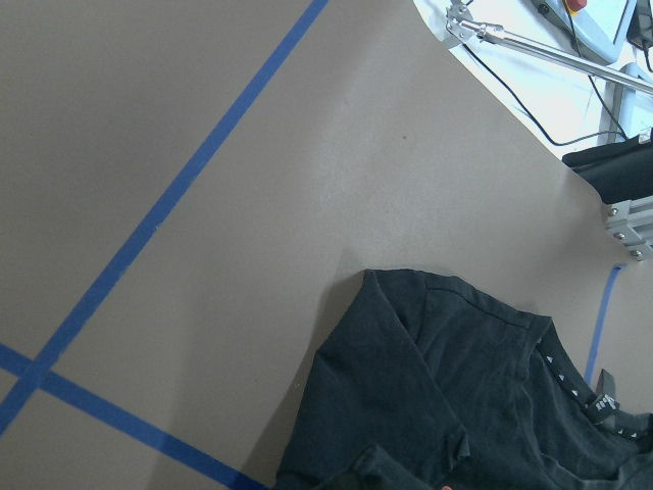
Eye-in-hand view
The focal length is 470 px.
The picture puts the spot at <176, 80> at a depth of 0.314 m.
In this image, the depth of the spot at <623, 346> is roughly 0.487 m.
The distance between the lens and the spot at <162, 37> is 0.315 m.
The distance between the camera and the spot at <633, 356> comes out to 0.491 m.
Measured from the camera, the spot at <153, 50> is 0.310 m away.
